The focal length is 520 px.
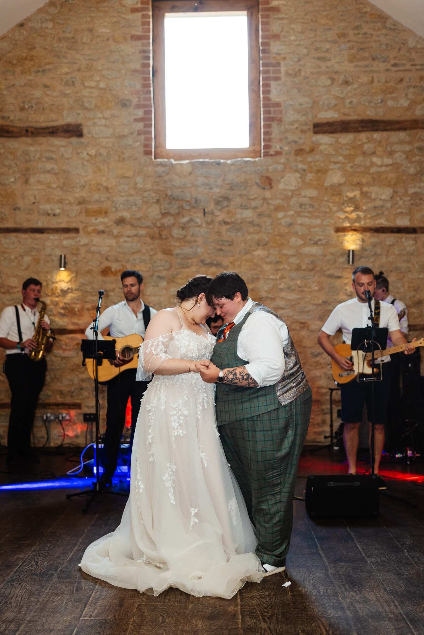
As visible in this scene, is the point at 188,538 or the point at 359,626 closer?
the point at 359,626

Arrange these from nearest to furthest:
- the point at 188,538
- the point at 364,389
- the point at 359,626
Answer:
the point at 359,626
the point at 188,538
the point at 364,389

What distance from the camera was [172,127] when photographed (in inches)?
256

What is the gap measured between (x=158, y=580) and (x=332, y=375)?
405 cm

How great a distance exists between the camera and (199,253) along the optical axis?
20.7 ft

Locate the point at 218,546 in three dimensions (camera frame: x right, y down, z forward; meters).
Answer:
(0.04, 1.25, 2.82)

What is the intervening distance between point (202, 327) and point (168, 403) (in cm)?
56

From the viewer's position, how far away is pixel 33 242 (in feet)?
20.8

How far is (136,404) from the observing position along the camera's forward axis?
473 cm

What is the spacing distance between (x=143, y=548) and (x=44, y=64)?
5795 mm

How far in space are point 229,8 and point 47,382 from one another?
5121 mm

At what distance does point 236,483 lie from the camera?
3059mm

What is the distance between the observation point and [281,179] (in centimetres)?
630

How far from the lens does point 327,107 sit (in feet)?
20.6

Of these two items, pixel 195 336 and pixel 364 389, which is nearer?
pixel 195 336

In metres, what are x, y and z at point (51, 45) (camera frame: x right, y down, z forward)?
(-1.95, -3.31, 6.31)

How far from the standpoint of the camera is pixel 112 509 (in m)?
4.04

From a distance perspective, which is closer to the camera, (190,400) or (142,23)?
(190,400)

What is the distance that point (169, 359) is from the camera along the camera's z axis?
118 inches

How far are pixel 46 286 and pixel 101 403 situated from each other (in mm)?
1562

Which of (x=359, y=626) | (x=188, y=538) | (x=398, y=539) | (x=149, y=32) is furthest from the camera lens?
(x=149, y=32)

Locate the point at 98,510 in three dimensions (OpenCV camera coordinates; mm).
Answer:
(-883, 1499, 4031)

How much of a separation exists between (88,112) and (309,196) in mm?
2880
